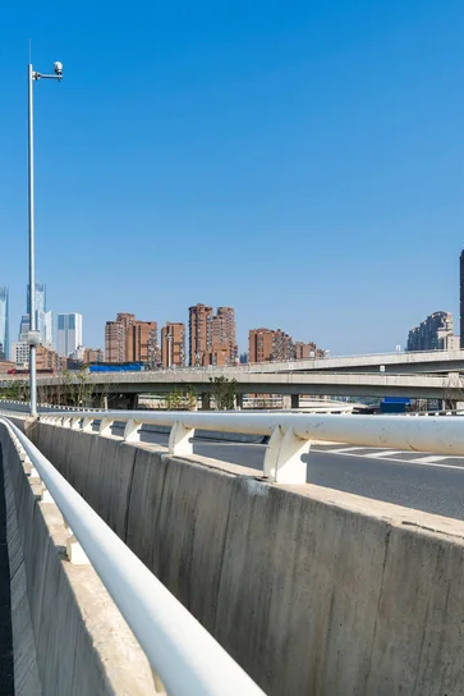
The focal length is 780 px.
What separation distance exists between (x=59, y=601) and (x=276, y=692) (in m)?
1.31

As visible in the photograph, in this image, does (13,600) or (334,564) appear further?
(13,600)

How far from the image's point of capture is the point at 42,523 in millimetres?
5939

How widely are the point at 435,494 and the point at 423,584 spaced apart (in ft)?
25.6

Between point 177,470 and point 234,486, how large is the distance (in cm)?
165

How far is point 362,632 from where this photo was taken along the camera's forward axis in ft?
10.0

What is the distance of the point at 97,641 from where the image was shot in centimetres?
300

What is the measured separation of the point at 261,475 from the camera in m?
4.95

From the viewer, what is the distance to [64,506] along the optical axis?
4324 millimetres

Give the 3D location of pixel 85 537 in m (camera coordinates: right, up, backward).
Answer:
(-0.62, -0.80, -3.29)

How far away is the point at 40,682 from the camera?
4.61m

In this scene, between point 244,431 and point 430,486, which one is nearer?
point 244,431

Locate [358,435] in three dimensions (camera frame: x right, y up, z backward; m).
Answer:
(0.65, -0.45, -3.97)

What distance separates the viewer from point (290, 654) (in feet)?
11.9

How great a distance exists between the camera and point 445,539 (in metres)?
2.80

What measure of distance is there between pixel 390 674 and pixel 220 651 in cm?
129

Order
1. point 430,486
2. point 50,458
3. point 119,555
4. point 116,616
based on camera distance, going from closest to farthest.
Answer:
point 119,555, point 116,616, point 430,486, point 50,458

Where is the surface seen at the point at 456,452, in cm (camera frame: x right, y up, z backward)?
(96, -44, -331)

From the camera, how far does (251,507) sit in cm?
465

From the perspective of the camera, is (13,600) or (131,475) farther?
(131,475)

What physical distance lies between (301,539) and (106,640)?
1.22 meters

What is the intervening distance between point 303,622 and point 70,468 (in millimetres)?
11825

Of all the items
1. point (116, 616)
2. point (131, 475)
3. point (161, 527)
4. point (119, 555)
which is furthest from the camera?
point (131, 475)
